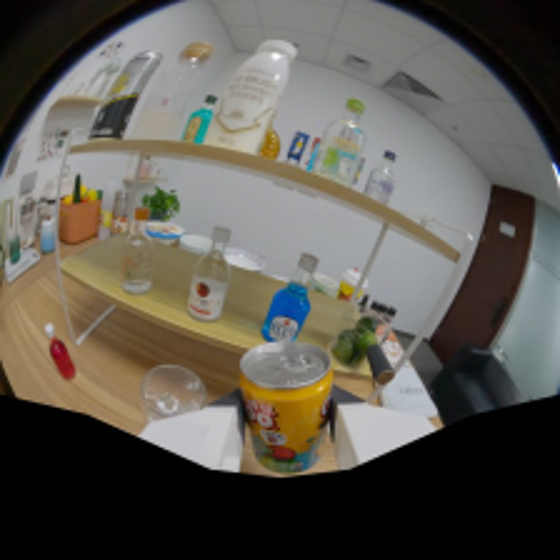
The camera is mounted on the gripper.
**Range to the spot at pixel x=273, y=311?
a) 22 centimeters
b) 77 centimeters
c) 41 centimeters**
a

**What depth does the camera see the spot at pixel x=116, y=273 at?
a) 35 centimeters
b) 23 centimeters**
b

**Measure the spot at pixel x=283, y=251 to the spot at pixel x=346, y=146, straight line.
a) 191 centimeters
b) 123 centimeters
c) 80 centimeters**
a

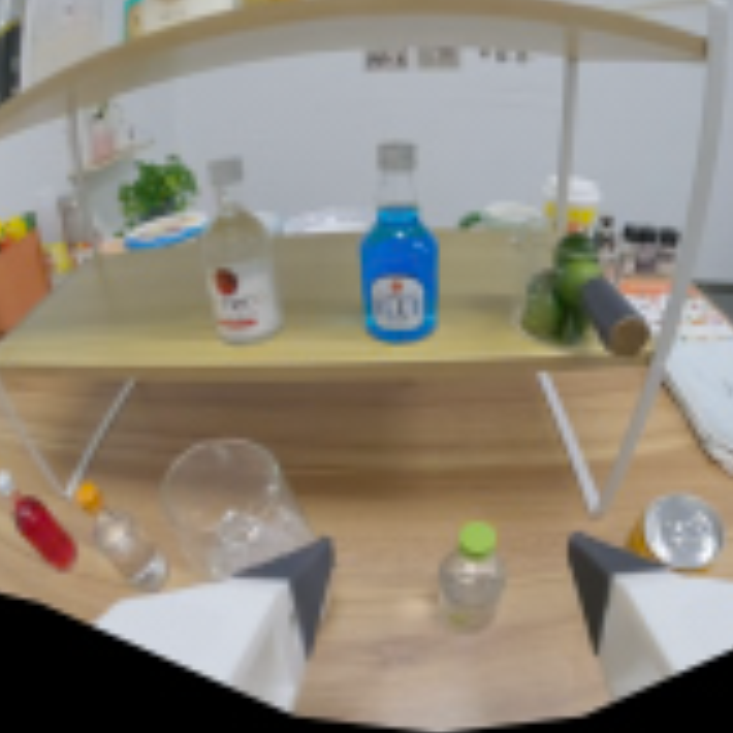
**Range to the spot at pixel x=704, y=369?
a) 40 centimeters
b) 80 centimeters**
a

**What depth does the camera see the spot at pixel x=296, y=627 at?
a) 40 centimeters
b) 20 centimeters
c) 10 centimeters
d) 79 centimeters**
c

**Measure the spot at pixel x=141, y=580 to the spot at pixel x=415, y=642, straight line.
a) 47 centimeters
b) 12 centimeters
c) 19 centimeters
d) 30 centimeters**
c

